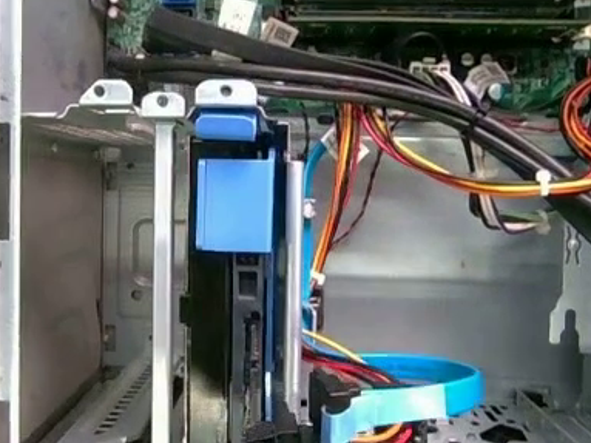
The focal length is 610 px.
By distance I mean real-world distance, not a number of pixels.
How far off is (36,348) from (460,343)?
215mm

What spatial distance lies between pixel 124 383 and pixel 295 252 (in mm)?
139

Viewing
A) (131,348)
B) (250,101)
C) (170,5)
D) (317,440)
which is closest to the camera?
(317,440)

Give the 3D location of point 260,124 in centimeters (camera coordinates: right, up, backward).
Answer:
(-1.0, 2.8, -17.3)

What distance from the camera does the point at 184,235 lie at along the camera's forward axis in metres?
0.180

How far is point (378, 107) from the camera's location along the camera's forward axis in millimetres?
249

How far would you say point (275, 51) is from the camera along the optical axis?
236 mm

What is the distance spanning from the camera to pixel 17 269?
0.532 ft

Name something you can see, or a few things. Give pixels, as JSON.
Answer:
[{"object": "blue data cable", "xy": [398, 392]}]

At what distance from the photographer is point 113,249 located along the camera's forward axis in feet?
1.058

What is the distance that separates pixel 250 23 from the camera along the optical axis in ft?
0.789

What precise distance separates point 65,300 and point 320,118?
6.04 inches

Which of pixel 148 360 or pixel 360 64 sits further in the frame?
pixel 148 360

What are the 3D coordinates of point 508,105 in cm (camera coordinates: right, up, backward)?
(10.5, 5.7, -30.9)

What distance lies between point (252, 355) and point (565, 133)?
0.591 feet

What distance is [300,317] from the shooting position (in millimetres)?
184

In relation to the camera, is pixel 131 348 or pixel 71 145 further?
pixel 131 348

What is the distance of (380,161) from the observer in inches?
12.92
